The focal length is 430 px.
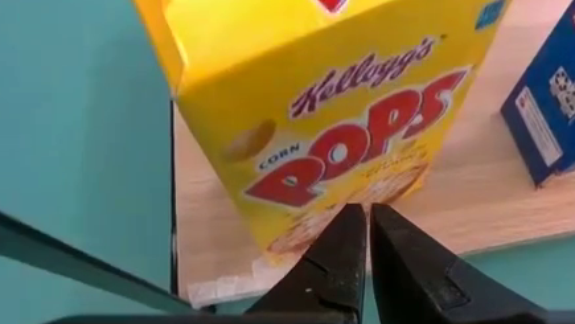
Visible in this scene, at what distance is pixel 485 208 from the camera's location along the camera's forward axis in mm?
182

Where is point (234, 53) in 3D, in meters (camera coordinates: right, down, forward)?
(-0.008, -0.016, 0.066)

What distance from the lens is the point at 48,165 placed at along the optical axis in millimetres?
251

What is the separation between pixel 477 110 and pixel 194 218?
0.466 feet

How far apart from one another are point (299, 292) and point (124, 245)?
0.611ft

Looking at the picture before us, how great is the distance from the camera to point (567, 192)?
182 mm

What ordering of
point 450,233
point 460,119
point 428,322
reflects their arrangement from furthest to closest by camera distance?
point 460,119 → point 450,233 → point 428,322

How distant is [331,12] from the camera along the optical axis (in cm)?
6.8

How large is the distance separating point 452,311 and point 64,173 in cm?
24.0

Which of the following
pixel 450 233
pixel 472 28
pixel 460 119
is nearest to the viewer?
pixel 472 28

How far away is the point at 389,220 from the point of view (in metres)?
0.092

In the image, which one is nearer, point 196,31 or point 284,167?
point 196,31

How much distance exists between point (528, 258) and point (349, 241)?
162 millimetres

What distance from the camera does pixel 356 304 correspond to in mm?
61

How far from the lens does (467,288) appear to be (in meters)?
0.062

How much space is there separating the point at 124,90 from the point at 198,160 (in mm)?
99

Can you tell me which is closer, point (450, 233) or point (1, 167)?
point (450, 233)

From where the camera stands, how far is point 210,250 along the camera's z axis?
0.184 meters

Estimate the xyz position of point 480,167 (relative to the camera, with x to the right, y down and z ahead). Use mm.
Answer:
(89, 2, 190)

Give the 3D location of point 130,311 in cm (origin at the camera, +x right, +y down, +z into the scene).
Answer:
(-7.4, 7.1, 21.4)

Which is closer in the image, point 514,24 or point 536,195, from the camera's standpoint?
point 536,195

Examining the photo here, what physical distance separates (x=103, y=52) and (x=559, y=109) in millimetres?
259

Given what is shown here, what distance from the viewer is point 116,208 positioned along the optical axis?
0.781 feet
